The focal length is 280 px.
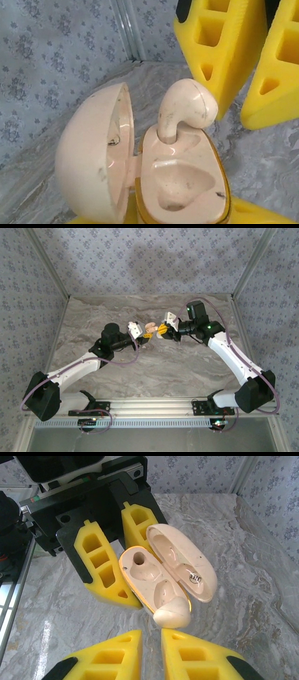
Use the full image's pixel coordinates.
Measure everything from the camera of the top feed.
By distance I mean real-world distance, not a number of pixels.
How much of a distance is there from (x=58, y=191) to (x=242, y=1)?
449 millimetres

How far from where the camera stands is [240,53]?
3.42 inches

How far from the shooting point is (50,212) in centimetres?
43.2

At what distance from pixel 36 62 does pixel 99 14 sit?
0.23 meters

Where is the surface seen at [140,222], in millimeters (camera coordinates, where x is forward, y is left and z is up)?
(62, 2, -24)

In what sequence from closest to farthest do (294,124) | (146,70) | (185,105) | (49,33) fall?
1. (185,105)
2. (294,124)
3. (49,33)
4. (146,70)

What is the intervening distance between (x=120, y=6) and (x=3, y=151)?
1.565 feet

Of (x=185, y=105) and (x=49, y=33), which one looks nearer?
(x=185, y=105)

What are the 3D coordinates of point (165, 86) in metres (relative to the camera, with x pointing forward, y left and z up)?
(0.654, -0.039, 0.061)

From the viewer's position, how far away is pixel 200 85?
7.7 centimetres

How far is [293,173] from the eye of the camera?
0.39 m

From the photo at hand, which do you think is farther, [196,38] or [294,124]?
[294,124]

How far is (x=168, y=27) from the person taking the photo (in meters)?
0.76

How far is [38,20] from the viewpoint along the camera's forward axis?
60.0cm

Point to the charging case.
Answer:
(92, 150)

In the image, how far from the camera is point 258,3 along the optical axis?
0.285 feet

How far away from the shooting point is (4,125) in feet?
1.84

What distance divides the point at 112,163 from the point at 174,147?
0.061 feet
